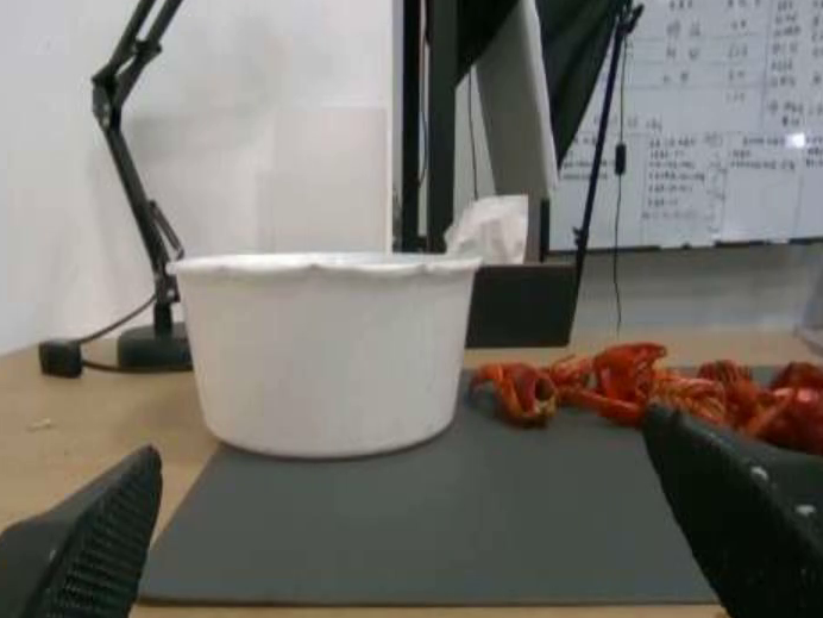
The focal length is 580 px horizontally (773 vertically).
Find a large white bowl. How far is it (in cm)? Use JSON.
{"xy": [327, 354], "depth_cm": 32.4}
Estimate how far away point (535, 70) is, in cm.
123.6
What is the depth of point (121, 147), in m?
0.696
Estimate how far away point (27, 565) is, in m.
0.083
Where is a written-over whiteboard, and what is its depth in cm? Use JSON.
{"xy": [760, 64], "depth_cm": 235.8}
